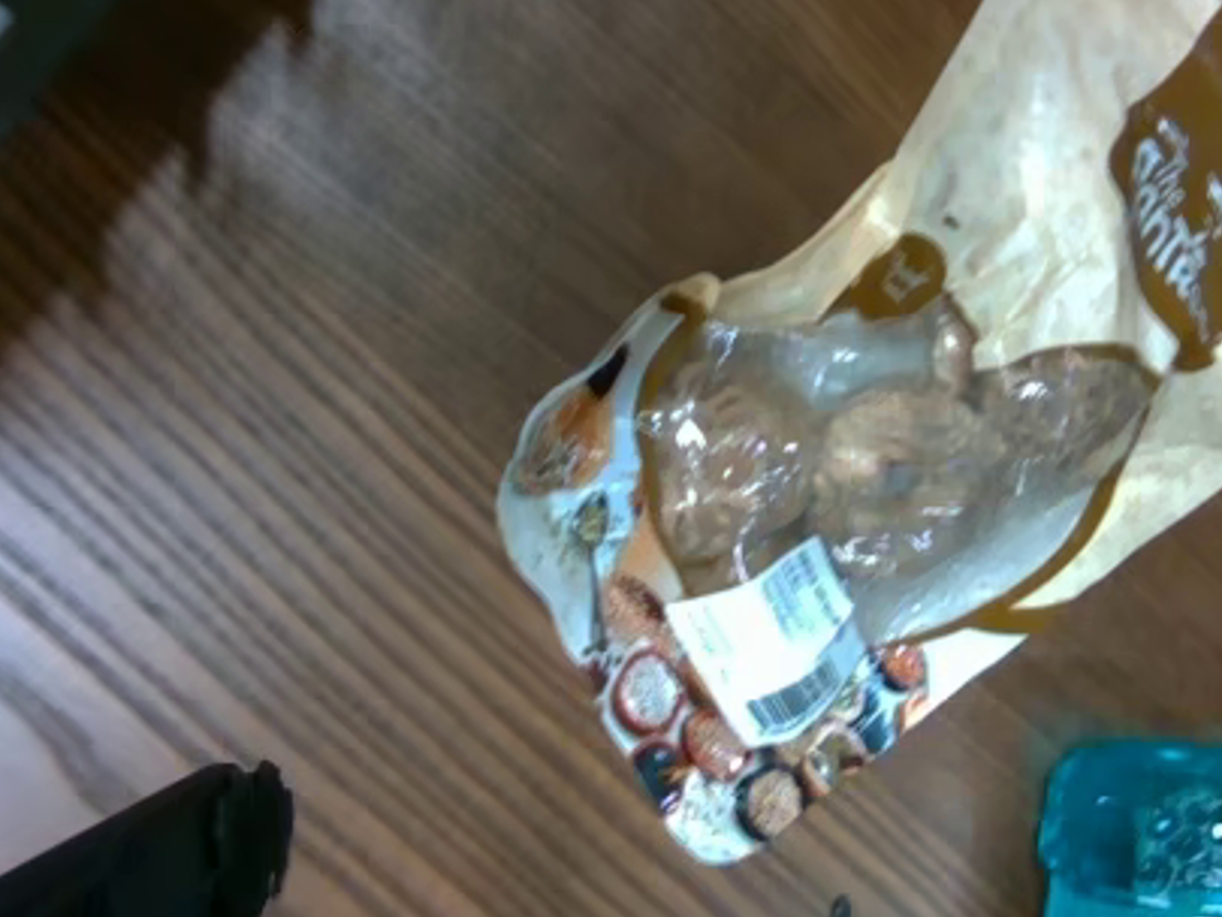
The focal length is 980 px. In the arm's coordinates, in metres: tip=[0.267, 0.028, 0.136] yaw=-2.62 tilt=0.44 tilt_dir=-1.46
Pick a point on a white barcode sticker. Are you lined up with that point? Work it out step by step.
White barcode sticker: at (770, 637)
Spot straight below the gripper: (651, 593)
Gap right in the image ~ 0.027 m
Gap up in the image ~ -0.010 m
Image right, in the arm's axes = (cos(yaw), sin(yaw)) = (cos(-2.62), sin(-2.62)) = (-0.867, -0.498)
Image up, in the arm's axes = (-sin(yaw), cos(yaw)) = (0.498, -0.867)
Move = gap right * image right + gap up * image up = 0.027 * (-0.867, -0.498) + (-0.010) * (0.498, -0.867) = (-0.028, -0.005) m
Goal = tip + move = (0.267, 0.028) + (-0.028, -0.005) = (0.239, 0.023) m
Distance to move = sqrt((-0.028)**2 + (-0.005)**2) = 0.028 m
Lined up (within 0.02 m)? 0.028 >= 0.02, so no
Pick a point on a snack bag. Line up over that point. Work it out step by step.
Snack bag: at (879, 435)
Spot straight below the gripper: (651, 593)
Gap right in the image ~ 0.048 m
Gap up in the image ~ 0.036 m
Image right, in the arm's axes = (cos(yaw), sin(yaw)) = (cos(-2.62), sin(-2.62)) = (-0.867, -0.498)
Image up, in the arm's axes = (-sin(yaw), cos(yaw)) = (0.498, -0.867)
Move = gap right * image right + gap up * image up = 0.048 * (-0.867, -0.498) + 0.036 * (0.498, -0.867) = (-0.024, -0.055) m
Goal = tip + move = (0.267, 0.028) + (-0.024, -0.055) = (0.243, -0.027) m
Distance to move = sqrt((-0.024)**2 + (-0.055)**2) = 0.060 m
Lined up before the move (within 0.02 m)? 0.060 >= 0.02, so no
